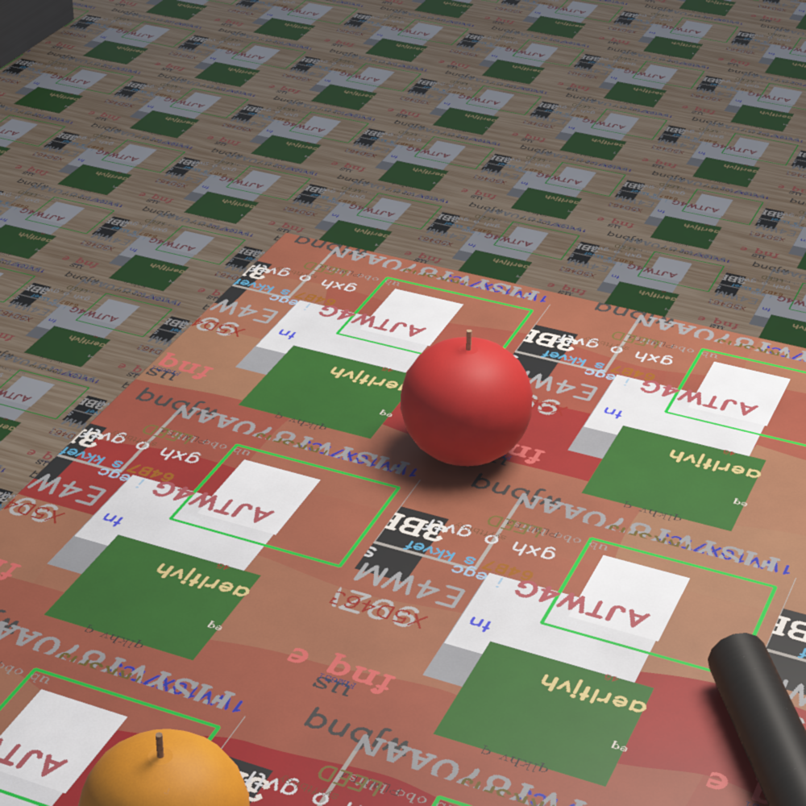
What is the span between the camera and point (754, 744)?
2.522 feet

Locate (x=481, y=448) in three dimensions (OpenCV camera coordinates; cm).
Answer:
(3.7, 2.1, 92.9)

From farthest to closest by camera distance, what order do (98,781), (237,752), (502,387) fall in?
1. (502,387)
2. (237,752)
3. (98,781)

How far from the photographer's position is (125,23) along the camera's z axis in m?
3.033

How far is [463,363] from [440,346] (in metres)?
0.019

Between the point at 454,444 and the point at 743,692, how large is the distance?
0.202 m

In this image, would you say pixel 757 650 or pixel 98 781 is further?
pixel 757 650

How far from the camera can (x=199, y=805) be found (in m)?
0.694

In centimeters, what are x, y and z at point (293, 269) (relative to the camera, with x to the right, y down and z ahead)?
(-6.1, -7.5, 111.6)

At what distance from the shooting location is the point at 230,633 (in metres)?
0.849

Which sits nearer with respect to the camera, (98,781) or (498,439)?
(98,781)

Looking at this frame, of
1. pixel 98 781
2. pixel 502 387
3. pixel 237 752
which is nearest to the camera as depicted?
pixel 98 781

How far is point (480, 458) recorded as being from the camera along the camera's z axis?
3.070ft

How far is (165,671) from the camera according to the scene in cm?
82.8

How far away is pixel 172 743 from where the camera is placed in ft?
2.328

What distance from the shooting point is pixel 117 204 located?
2.535 meters

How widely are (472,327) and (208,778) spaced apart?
417 millimetres

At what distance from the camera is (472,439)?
0.925 meters

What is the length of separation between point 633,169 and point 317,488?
1.771 m

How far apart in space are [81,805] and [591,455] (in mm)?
351

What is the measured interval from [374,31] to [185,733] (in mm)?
2402

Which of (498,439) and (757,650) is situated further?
(498,439)

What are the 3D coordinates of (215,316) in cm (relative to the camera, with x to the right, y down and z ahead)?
(-10.1, -4.7, 107.1)
